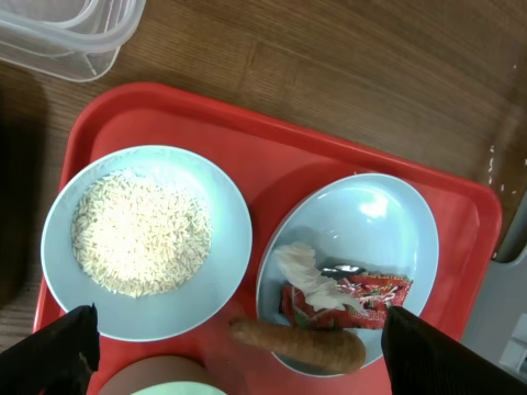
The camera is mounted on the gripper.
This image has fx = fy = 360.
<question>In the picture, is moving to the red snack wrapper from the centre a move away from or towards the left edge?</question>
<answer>away from</answer>
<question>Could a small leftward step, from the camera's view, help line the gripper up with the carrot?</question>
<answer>no</answer>
